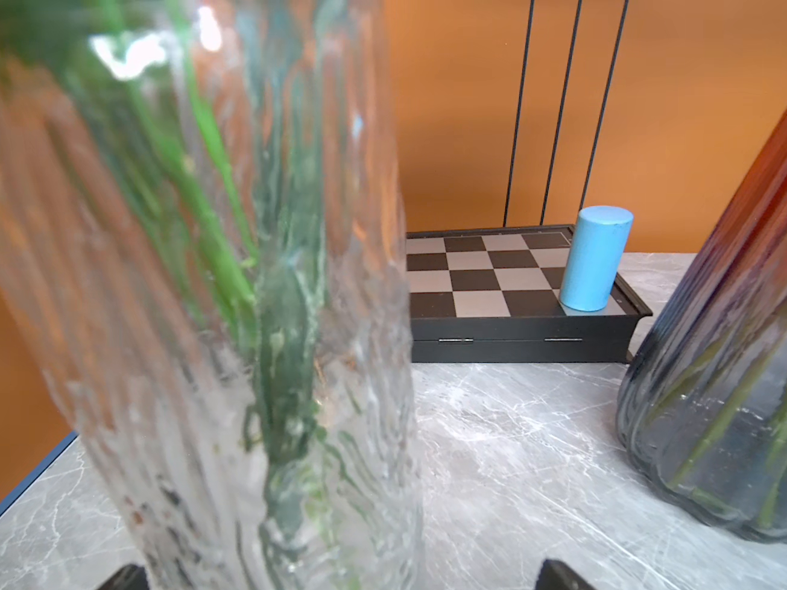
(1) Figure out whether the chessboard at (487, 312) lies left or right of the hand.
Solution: right
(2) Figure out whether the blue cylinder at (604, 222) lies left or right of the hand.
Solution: right
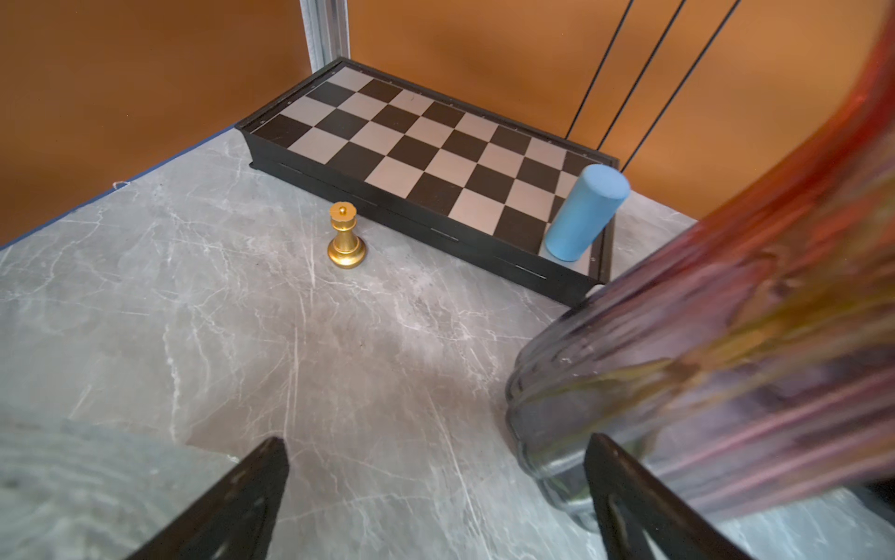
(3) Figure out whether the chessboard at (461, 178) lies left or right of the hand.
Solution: right
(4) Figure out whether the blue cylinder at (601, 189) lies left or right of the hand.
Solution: right
